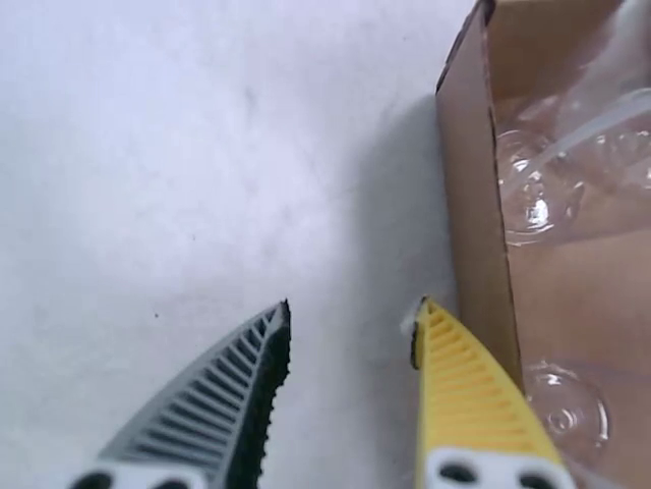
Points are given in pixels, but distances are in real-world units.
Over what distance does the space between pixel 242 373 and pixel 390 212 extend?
0.269 ft

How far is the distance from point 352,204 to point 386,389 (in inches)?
2.55

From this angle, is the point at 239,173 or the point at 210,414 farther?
the point at 239,173

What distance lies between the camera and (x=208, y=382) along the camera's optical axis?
10.0 centimetres

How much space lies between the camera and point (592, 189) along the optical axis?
159 mm

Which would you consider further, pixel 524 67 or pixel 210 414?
pixel 524 67

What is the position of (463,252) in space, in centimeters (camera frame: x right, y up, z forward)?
(4.6, -0.4, 14.6)

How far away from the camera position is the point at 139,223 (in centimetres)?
16.1

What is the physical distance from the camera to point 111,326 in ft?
0.521

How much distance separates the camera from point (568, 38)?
0.132 m

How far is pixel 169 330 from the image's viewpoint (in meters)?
0.159

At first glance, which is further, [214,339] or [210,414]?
[214,339]

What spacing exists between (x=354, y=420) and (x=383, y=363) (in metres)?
0.022

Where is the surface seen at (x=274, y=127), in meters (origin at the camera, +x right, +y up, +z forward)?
(-0.015, 0.040, 0.164)

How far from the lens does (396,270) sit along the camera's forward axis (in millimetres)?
161

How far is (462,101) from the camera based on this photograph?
0.133 m

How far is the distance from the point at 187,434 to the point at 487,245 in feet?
0.276

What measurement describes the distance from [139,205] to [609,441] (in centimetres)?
17.6

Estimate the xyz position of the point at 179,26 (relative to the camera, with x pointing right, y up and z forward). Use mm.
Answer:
(-49, 76, 165)

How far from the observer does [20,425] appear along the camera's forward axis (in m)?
0.157

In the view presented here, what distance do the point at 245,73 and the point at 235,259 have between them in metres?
0.066
